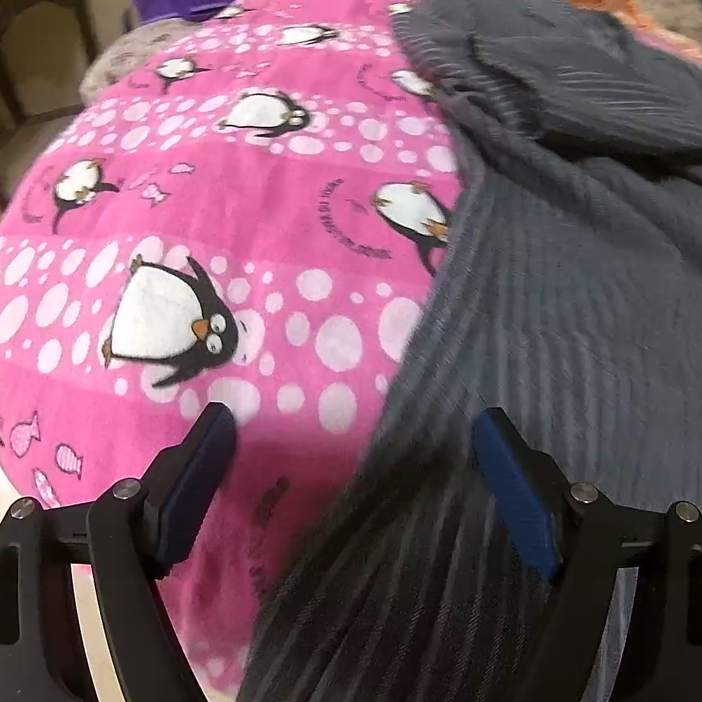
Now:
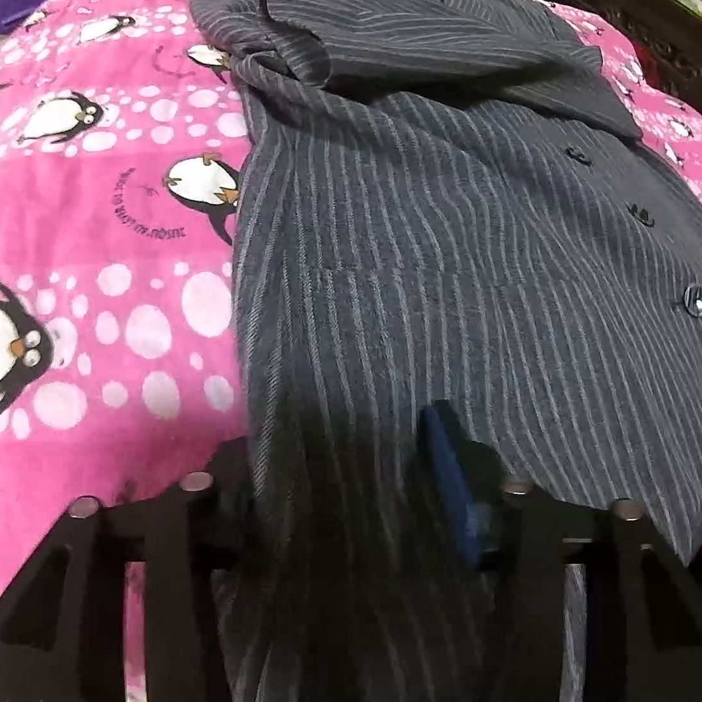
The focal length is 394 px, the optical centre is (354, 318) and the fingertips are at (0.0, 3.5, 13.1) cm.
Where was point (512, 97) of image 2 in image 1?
[697, 177]
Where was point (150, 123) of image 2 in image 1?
[359, 139]
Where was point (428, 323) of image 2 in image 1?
[608, 392]
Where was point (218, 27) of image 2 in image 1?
[425, 57]
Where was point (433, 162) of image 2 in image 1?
[627, 234]
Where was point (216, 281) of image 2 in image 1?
[415, 310]
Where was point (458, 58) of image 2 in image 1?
[655, 131]
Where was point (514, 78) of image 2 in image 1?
[700, 158]
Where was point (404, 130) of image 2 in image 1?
[603, 198]
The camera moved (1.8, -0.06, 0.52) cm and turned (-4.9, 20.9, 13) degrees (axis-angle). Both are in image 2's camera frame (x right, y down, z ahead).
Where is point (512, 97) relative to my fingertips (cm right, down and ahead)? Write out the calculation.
In image 1: (697, 177)
Lens distortion: too large to triangulate
Depth: about 23.4 cm
Right of the camera: about 11.3 cm
Down from the camera: about -15.9 cm
Offset = (right, down, depth) - fingertips = (11.3, -15.9, 23.4) - (0.0, 3.5, 13.1) = (11.3, -19.4, 10.3) cm
Would closing now pinch that exact spot? no
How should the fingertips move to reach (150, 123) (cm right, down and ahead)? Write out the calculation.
In image 1: (359, 139)
Lens distortion: too large to triangulate
Depth: about 16.9 cm
Right of the camera: about -10.8 cm
Down from the camera: about -10.3 cm
Offset = (right, down, depth) - fingertips = (-10.8, -10.3, 16.9) - (0.0, 3.5, 13.1) = (-10.8, -13.8, 3.8) cm
Would closing now pinch that exact spot? no
